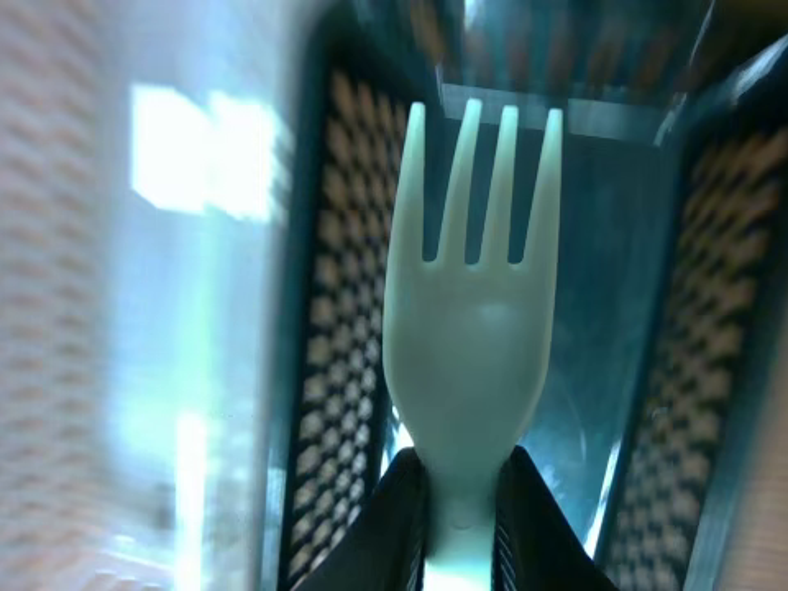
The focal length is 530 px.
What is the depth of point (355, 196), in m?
0.167
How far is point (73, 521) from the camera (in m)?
0.281
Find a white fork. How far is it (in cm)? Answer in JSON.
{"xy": [439, 327], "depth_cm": 8.7}
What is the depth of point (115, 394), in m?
0.262
